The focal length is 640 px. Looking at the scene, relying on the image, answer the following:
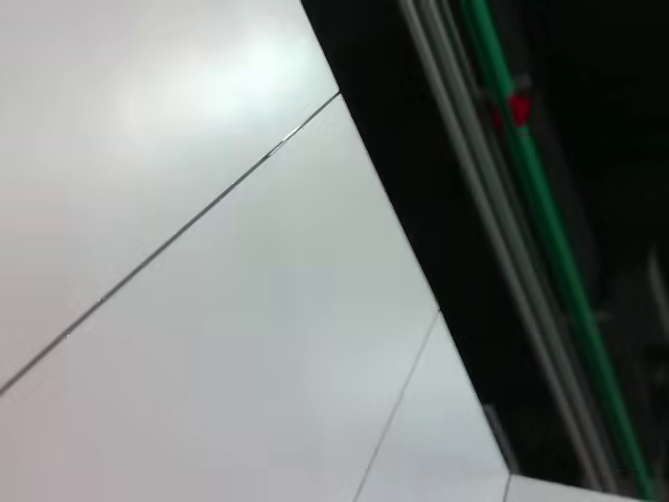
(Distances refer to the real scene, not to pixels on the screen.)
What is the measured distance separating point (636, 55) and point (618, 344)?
1.056 meters

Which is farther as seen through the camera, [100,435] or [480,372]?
[480,372]

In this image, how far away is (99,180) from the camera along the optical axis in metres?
0.529

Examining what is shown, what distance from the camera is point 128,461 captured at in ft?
1.674

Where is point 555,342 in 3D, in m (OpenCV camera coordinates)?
(0.781, 0.303, 2.203)

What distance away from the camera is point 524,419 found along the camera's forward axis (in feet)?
8.520

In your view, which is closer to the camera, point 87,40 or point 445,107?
point 87,40

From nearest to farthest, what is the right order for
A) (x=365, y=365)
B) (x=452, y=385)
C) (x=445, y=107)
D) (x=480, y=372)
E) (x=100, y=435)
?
(x=100, y=435) → (x=365, y=365) → (x=452, y=385) → (x=445, y=107) → (x=480, y=372)

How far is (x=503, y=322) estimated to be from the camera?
7.742ft

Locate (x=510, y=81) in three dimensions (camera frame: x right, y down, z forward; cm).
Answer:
(55.4, -52.9, 194.9)

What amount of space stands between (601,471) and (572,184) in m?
1.091

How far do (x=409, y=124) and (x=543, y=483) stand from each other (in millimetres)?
1308

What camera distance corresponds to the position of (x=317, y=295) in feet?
2.449

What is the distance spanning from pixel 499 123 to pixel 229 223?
1.563 m

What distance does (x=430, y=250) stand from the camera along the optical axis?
2.350 meters

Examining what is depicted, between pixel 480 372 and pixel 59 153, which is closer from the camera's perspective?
pixel 59 153

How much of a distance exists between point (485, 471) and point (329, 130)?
637 millimetres

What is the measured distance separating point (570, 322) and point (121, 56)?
2014mm

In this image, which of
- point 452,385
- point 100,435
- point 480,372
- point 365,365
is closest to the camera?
point 100,435

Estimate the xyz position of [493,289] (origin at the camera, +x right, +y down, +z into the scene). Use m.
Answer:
(0.595, 0.124, 2.294)

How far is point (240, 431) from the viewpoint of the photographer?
24.16 inches

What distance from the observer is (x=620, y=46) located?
203.9 centimetres

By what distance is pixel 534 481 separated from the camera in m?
1.162
